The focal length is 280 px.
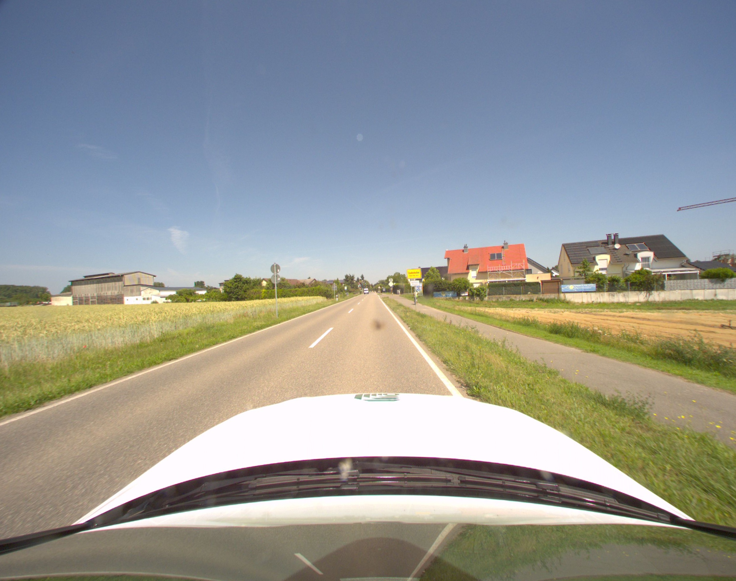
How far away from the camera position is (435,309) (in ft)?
89.2

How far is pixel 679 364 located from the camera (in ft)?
21.2

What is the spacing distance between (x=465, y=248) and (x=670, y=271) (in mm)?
30798

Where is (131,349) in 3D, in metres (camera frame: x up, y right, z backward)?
(-1.74, -7.02, -8.02)

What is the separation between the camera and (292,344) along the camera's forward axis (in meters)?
8.29

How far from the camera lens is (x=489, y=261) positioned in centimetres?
5387

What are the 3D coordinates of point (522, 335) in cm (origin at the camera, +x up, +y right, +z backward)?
(-184, 601, -1110)

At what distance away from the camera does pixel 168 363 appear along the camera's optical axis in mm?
6589

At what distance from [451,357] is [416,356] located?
1.05m

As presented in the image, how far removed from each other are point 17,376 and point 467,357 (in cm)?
903

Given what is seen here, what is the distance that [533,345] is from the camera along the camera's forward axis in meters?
9.08

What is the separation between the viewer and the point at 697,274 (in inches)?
1577

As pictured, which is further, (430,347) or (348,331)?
(348,331)

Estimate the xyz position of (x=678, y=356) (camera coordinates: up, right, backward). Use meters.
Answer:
(-1.65, 7.56, -6.81)

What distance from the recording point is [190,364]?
6.40m

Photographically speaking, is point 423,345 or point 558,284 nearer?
point 423,345

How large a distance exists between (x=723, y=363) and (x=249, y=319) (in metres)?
17.9

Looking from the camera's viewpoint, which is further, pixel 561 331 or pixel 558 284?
pixel 558 284

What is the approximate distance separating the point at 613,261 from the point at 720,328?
39.3 m

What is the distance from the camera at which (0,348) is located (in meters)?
6.19

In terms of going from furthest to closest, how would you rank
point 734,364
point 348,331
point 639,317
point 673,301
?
point 673,301 → point 639,317 → point 348,331 → point 734,364

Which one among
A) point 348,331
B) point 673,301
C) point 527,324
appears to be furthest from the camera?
point 673,301

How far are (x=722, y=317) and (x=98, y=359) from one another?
33.3 m
